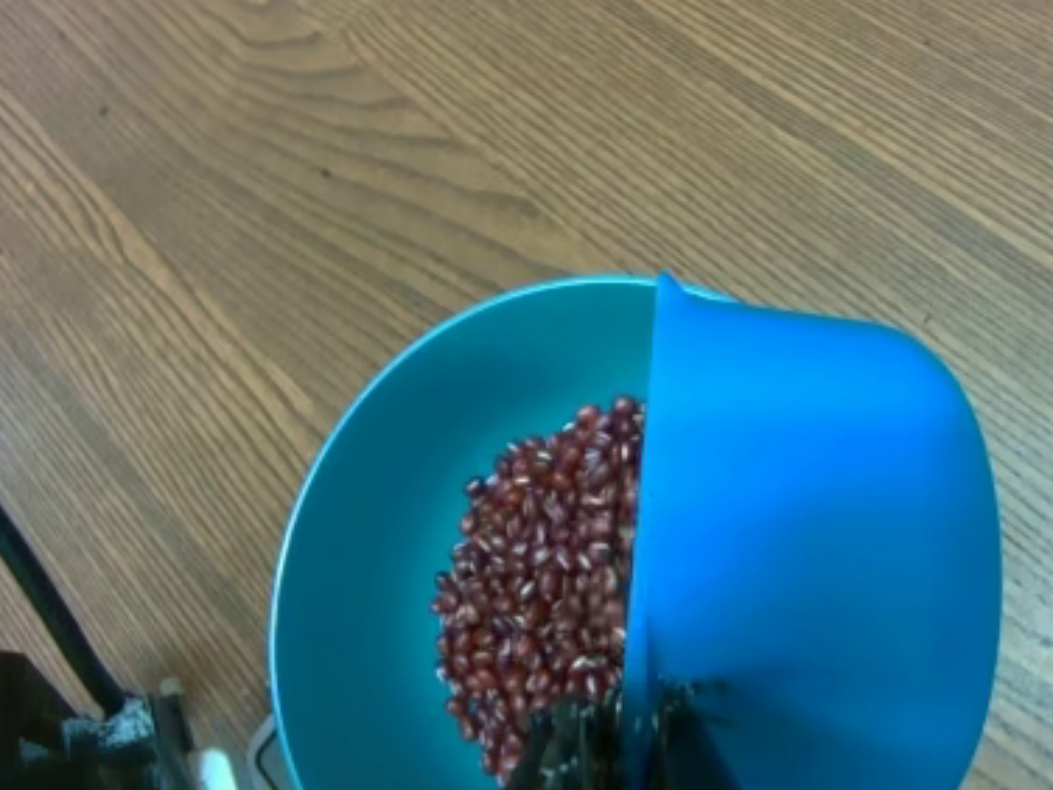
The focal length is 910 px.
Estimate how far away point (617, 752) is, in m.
0.077
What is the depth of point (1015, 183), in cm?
31.7
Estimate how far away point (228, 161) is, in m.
0.405
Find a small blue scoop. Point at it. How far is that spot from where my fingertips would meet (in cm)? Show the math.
Where the fingertips would meet: at (642, 744), depth ≈ 9.5 cm
Small blue scoop: at (816, 550), depth ≈ 10.1 cm
Ahead = object depth - fingertip depth = 10.1 - 9.5 = 0.6 cm
Right of the fingertips ≈ 1.9 cm
Down from the fingertips ≈ -1.9 cm
Straight-line distance = sqrt(ahead^2 + right^2 + down^2) = sqrt(0.6^2 + 1.9^2 + (-1.9)^2) = 2.8 cm
